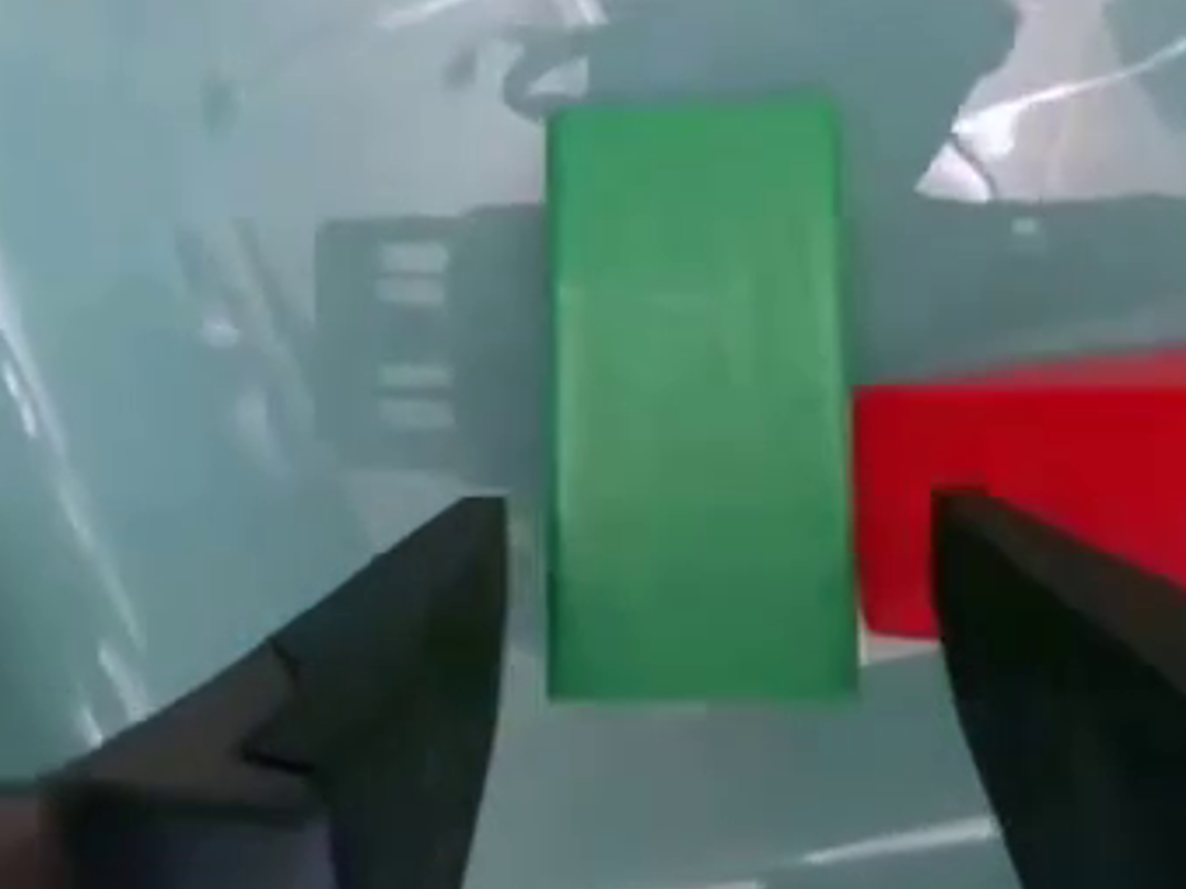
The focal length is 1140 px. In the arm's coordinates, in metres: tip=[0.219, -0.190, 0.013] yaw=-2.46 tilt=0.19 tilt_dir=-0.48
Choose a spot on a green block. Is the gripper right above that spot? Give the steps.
Green block: pixel (694, 397)
Where the gripper would land: (715, 542)
Offset right in the image ~ -0.002 m
Offset up in the image ~ 0.015 m
Image right, in the arm's axes = (cos(yaw), sin(yaw)) = (cos(-2.46), sin(-2.46)) = (-0.777, -0.630)
Image up, in the arm's axes = (-sin(yaw), cos(yaw)) = (0.630, -0.777)
Move = offset right * image right + offset up * image up = -0.002 * (-0.777, -0.630) + 0.015 * (0.630, -0.777) = (0.011, -0.010) m
New position = tip + move = (0.219, -0.190) + (0.011, -0.010) = (0.230, -0.200) m
Length of the move = sqrt(0.011**2 + (-0.010)**2) = 0.015 m
Lined up (within 0.02 m)? 0.015 < 0.02, so yes
